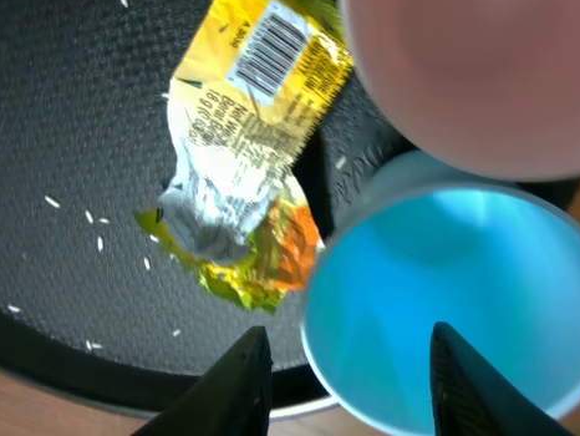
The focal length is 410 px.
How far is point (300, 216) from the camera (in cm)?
16.5
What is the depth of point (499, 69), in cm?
14.6
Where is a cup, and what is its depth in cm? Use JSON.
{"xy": [454, 251], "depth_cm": 17.9}
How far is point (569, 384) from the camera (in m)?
0.10
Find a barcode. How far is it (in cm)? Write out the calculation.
Position in the image: (274, 47)
Edges: (247, 93), (294, 13)
Size in the image = sqrt((294 - 247)^2 + (93 - 13)^2) = 93 px
Physical size: about 3.2 cm
Depth = focal length * physical size / size in the image = 410 * 3.2 / 93 = 14.1 cm
